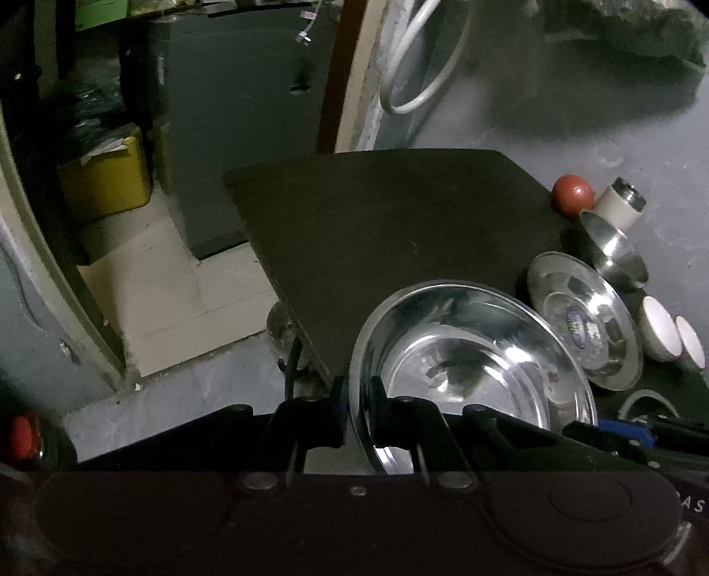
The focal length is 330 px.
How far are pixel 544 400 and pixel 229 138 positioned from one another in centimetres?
106.9

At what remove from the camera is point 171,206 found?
118.7cm

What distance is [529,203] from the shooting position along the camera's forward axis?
1.432 ft

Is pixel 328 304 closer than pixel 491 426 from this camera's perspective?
No

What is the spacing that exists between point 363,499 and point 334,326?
0.18m

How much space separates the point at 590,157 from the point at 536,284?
1.130 ft

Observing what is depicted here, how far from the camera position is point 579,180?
0.41m

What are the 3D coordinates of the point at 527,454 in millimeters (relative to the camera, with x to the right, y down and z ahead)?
(43, 37, 70)

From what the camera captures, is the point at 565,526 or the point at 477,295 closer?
the point at 565,526

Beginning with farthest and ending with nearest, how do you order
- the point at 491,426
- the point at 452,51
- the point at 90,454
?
the point at 90,454 → the point at 452,51 → the point at 491,426

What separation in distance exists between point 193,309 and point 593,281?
3.822 ft

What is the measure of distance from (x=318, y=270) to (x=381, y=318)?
91 mm

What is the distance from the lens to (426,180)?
0.40 meters

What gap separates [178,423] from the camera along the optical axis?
0.86 m

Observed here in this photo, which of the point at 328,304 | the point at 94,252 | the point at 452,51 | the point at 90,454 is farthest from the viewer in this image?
the point at 94,252

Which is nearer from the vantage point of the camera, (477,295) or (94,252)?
(477,295)

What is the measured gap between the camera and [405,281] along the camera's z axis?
27.6cm

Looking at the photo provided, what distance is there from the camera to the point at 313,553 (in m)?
0.04

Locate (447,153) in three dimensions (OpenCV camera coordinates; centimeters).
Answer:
(14.2, -24.2, 47.0)

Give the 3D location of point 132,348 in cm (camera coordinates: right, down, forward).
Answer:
(-77.0, 14.0, 94.6)

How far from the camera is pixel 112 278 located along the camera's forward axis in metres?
1.08

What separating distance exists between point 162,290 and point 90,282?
1.188ft

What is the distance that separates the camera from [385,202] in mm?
342
